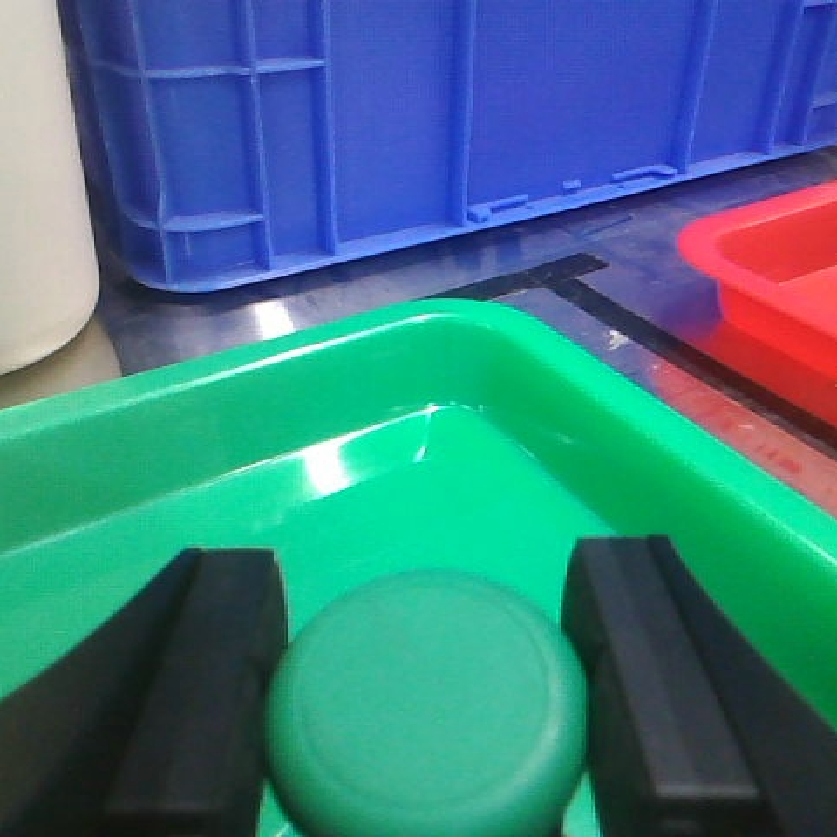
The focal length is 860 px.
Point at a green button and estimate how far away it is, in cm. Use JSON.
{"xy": [428, 701], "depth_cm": 9.3}
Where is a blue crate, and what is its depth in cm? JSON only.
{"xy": [267, 138], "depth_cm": 32.5}
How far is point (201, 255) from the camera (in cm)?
33.3
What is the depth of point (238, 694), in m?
0.088
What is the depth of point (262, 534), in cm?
23.1
